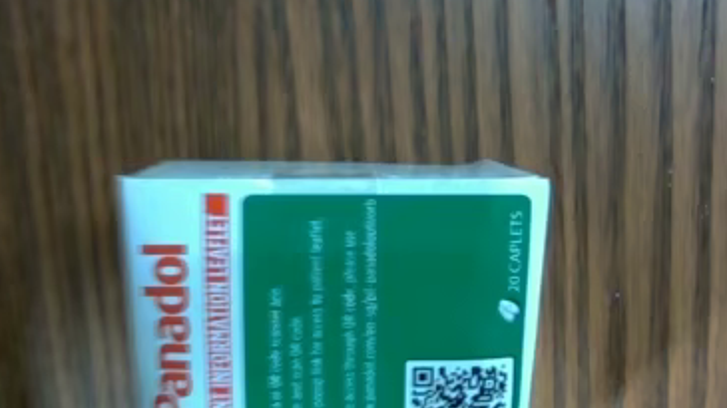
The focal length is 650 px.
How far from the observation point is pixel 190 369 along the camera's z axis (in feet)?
0.249

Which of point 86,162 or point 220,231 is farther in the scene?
point 86,162

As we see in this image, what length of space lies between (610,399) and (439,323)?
5.2 centimetres

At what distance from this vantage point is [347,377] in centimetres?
7.7

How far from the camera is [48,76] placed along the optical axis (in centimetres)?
9.5

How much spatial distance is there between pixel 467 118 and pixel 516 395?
0.144ft

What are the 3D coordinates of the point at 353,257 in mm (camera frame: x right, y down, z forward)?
(-1, 6, 77)

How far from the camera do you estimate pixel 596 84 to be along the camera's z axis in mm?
105

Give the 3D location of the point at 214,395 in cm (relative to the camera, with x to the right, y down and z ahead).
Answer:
(-1.8, 2.3, 7.6)

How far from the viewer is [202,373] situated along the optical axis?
0.249 feet

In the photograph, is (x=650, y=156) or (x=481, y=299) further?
(x=650, y=156)

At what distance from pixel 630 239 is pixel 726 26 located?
0.119 feet

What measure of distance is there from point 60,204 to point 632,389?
0.100 m

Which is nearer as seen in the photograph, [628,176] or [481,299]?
[481,299]

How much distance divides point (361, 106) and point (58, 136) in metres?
0.046

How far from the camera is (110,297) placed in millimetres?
100

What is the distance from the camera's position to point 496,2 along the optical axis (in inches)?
4.02

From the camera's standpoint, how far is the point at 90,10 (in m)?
0.094

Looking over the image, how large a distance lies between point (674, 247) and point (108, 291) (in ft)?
0.305

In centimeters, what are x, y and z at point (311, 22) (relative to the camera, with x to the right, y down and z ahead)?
(-0.8, -2.7, 9.9)

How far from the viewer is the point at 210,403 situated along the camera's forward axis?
0.250ft
